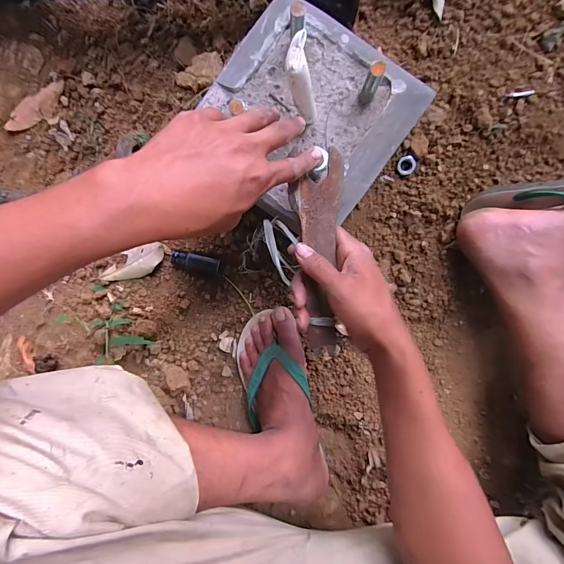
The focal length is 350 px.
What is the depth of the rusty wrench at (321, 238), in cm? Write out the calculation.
Edge pixels: (330, 147), (322, 349)
Physical size parallel to the image plane ≈ 20.6 cm
Apparent size = √((330 − 322)² + (349 − 147)²) = 202 px
Distance from the camera = focal length × physical size / apparent size = 350 × 20.6 / 202 = 35.7 cm
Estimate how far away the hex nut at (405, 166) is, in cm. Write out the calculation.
Edge pixels: (406, 155), (406, 176)
Physical size parallel to the image plane ≈ 3.0 cm
Apparent size = 176 − 155 = 21 px
Distance from the camera = focal length × physical size / apparent size = 350 × 3.0 / 21 = 50.0 cm
